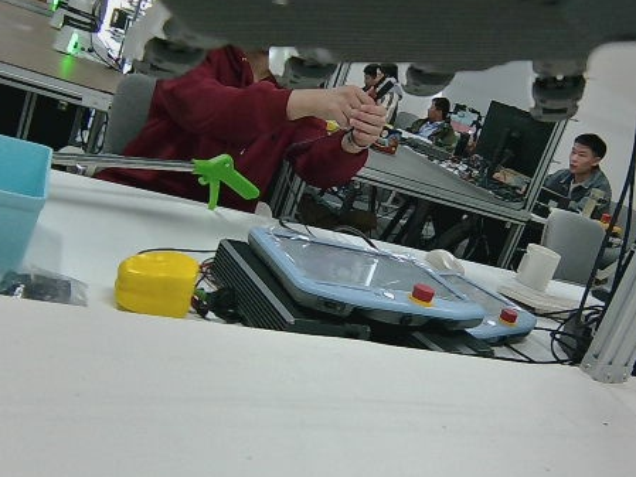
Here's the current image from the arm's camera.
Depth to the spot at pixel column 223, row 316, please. Roughly 835 millimetres.
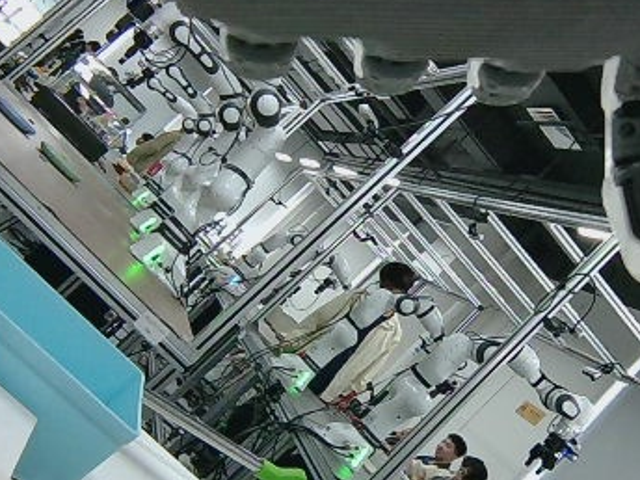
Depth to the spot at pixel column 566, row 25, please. Roughly 94 millimetres.
